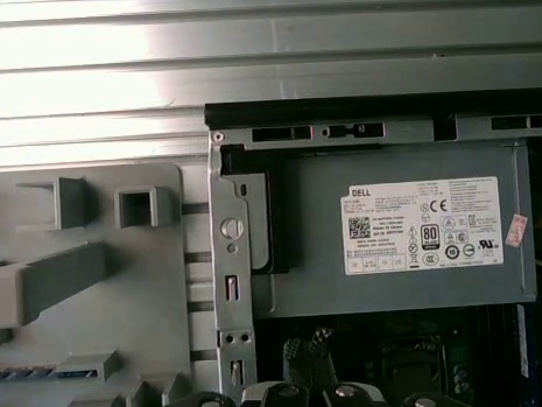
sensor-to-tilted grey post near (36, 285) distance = 252 mm
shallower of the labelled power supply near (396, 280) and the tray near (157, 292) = the labelled power supply
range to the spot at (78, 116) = 377 mm
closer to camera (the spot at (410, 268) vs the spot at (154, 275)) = the spot at (410, 268)
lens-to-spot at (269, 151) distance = 213 mm
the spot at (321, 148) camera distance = 214 mm
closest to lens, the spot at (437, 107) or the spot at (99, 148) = the spot at (437, 107)
